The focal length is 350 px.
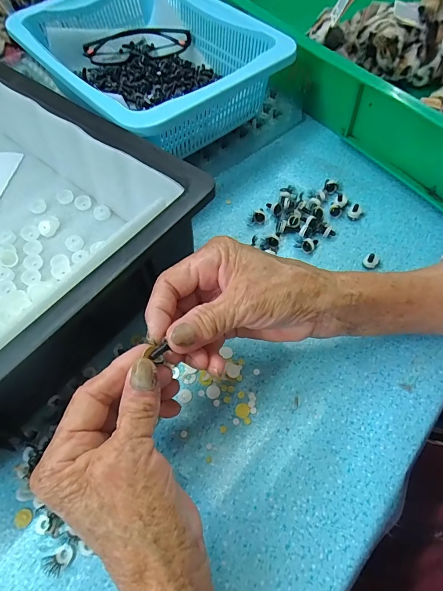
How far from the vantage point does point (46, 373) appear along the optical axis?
0.276 m

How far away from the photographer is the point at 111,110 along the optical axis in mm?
312

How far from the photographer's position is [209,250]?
0.758 ft

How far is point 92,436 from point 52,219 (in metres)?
0.254

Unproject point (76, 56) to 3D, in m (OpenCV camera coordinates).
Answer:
(-0.177, -0.290, 0.441)

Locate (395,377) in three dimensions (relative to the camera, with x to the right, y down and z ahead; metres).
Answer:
(0.138, 0.066, 0.275)

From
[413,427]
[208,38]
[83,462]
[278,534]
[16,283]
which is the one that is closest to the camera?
[83,462]

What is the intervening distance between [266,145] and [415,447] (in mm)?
354

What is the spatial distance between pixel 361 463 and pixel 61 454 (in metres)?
0.199

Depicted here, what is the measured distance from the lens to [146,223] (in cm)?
25.1

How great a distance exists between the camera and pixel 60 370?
0.922 ft

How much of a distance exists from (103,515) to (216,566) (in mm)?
103

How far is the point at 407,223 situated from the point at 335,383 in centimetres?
19.7

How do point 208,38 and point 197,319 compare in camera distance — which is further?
point 208,38

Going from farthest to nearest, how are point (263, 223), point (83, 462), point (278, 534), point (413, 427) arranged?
point (263, 223)
point (413, 427)
point (278, 534)
point (83, 462)

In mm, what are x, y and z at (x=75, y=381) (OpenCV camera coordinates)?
(-119, 71, 284)

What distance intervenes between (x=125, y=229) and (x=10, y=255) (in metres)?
0.159

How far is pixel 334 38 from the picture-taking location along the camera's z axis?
0.419 meters

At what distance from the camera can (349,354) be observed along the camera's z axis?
0.928ft

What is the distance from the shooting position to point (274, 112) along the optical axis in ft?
1.455

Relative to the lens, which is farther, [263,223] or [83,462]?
[263,223]

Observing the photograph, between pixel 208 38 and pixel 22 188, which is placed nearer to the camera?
pixel 22 188

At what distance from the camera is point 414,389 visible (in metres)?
0.271
